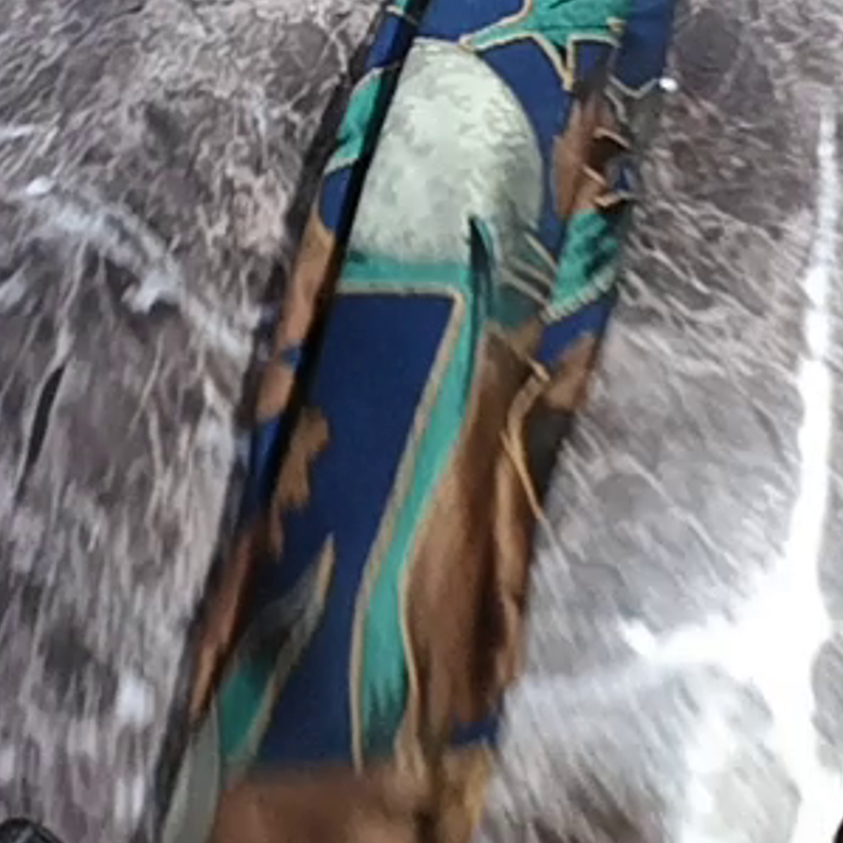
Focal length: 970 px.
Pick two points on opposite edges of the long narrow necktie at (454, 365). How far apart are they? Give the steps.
Physical size ≈ 4.6 cm
Edges: (279, 320), (582, 398)
Size in the image = sqrt((582 - 279)^2 + (398 - 320)^2) = 313 px
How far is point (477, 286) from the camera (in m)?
0.13
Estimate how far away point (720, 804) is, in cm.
12.6
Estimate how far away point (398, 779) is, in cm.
11.0
